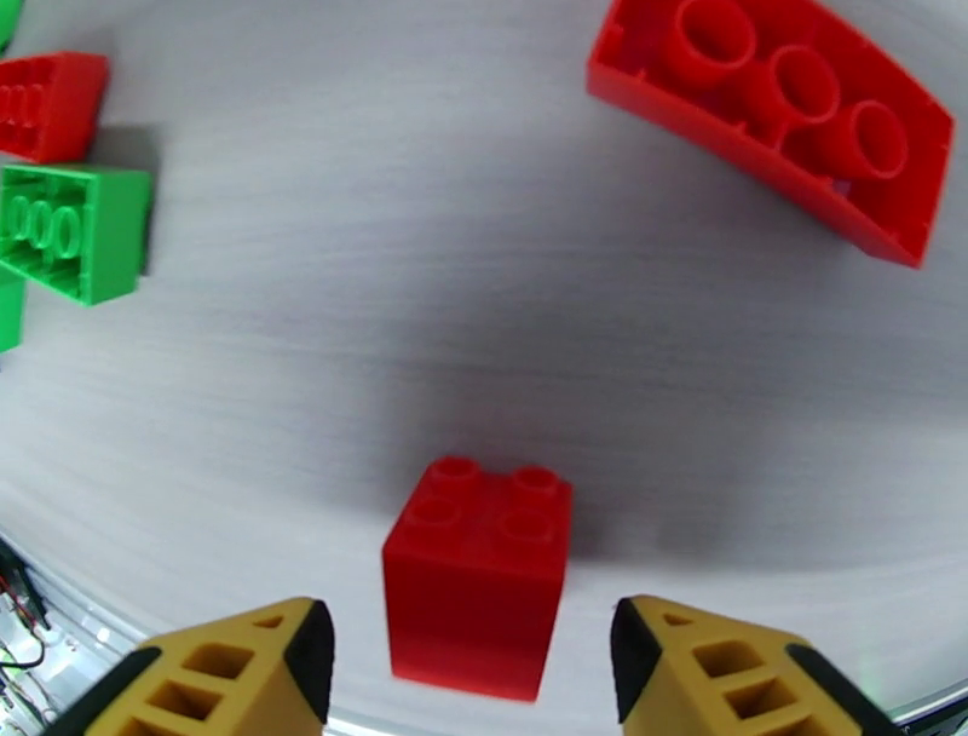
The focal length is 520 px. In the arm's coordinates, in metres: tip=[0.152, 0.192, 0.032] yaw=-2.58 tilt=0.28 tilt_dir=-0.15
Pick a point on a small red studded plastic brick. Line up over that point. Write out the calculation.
Small red studded plastic brick: pixel (476, 550)
Spot straight below the gripper: (492, 627)
Offset right in the picture ≈ -0.002 m
Offset up in the picture ≈ 0.024 m
Picture right, in the arm's axes = (cos(yaw), sin(yaw)) = (cos(-2.58), sin(-2.58)) = (-0.846, -0.533)
Picture up, in the arm's axes = (-sin(yaw), cos(yaw)) = (0.533, -0.846)
Move = offset right × picture right + offset up × picture up = -0.002 × (-0.846, -0.533) + 0.024 × (0.533, -0.846) = (0.014, -0.019) m
Target = tip + move = (0.152, 0.192) + (0.014, -0.019) = (0.166, 0.173) m
Distance to move = √(0.014² + (-0.019)²) = 0.024 m
Lined up already (within 0.02 m)? 0.024 ≥ 0.02, so no
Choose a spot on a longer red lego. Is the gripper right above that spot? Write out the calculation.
Longer red lego: pixel (767, 82)
Spot straight below the gripper: (492, 627)
Offset right in the picture ≈ 0.040 m
Offset up in the picture ≈ 0.097 m
Picture right, in the arm's axes = (cos(yaw), sin(yaw)) = (cos(-2.58), sin(-2.58)) = (-0.846, -0.533)
Picture up, in the arm's axes = (-sin(yaw), cos(yaw)) = (0.533, -0.846)
Move = offset right × picture right + offset up × picture up = 0.040 × (-0.846, -0.533) + 0.097 × (0.533, -0.846) = (0.018, -0.103) m
Target = tip + move = (0.152, 0.192) + (0.018, -0.103) = (0.170, 0.089) m
Distance to move = √(0.018² + (-0.103)²) = 0.105 m
Lined up (within 0.02 m)? 0.105 ≥ 0.02, so no
